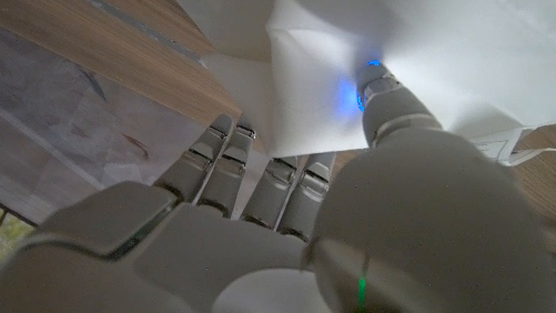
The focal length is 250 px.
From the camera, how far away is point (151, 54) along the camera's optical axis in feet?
0.933

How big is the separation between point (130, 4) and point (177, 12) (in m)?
0.048

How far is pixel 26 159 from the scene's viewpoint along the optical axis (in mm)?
372

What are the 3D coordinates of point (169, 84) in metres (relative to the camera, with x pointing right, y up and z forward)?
(-0.161, 0.097, 0.357)

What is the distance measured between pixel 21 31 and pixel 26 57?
0.042 metres

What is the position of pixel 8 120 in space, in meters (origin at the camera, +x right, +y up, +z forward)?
(-0.426, 0.052, 0.369)

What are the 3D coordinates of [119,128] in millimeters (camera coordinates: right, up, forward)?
(-284, 46, 427)

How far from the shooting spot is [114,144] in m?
0.422

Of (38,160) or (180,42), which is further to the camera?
(38,160)

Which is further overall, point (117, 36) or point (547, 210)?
point (547, 210)

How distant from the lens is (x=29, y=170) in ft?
1.220

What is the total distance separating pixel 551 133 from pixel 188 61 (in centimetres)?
31.6

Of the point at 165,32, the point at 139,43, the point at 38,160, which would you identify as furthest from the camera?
the point at 38,160

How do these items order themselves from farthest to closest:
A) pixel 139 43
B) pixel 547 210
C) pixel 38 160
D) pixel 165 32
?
pixel 38 160 > pixel 547 210 > pixel 139 43 > pixel 165 32

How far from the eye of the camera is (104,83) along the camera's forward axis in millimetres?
429

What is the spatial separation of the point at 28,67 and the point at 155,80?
0.233 m

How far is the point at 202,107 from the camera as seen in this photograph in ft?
1.295

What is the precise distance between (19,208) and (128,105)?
220mm

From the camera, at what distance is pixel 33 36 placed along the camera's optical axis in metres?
0.361

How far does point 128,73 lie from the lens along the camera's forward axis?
37.2 centimetres

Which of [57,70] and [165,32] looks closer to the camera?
[165,32]

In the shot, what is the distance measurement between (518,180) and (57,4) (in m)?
0.511

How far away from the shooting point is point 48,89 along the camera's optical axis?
15.54 inches
